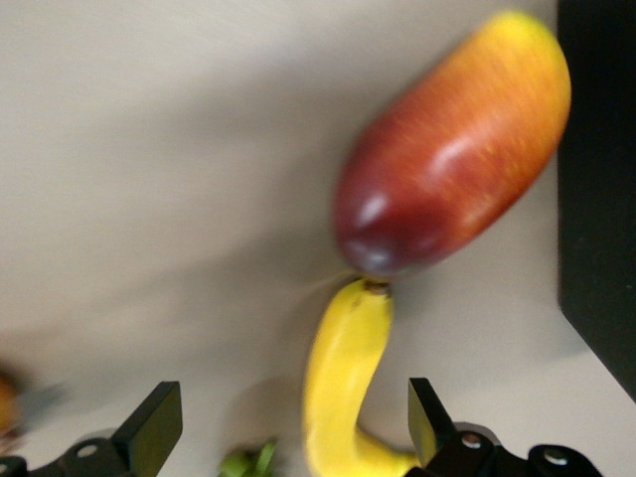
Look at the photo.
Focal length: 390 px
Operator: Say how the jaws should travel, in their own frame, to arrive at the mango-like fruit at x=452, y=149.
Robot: Travel 58mm to the right, 98mm up and 17mm back.
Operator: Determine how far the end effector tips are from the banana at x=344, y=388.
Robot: 57mm, roughly.
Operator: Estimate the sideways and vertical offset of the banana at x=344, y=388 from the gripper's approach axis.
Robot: Aligning the claw with the banana at x=344, y=388 in gripper coordinates takes 23mm to the right and 22mm down.
